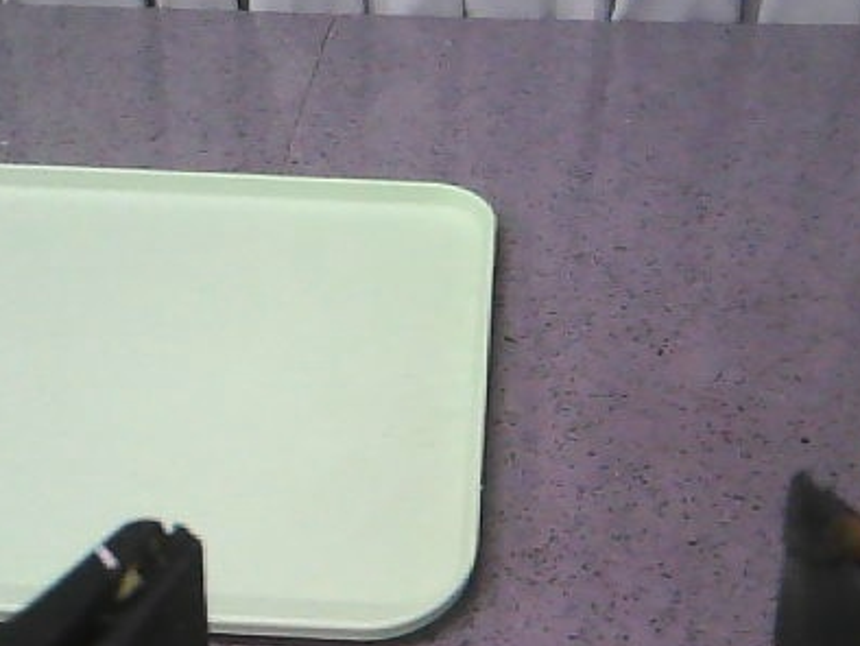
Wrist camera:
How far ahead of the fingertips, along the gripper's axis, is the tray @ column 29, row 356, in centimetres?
30.3
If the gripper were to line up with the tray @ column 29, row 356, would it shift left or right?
left
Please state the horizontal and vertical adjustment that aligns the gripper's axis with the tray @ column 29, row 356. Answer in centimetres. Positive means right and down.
-18.1, 10.7
